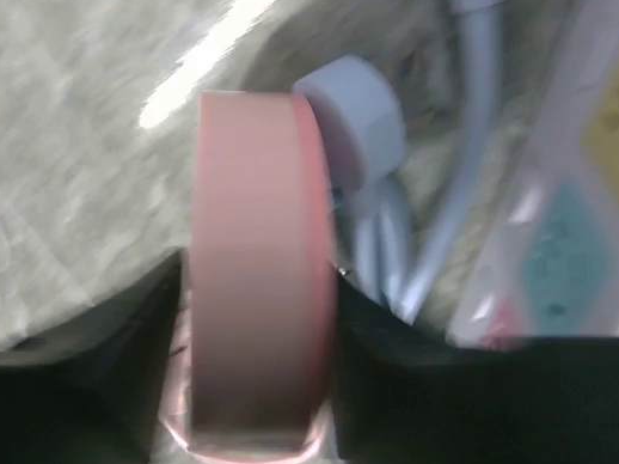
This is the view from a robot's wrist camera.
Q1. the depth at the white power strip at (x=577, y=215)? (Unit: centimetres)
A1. approximately 15.7 centimetres

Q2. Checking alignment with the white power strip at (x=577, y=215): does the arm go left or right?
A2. right

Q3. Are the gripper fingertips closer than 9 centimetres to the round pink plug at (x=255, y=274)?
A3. yes

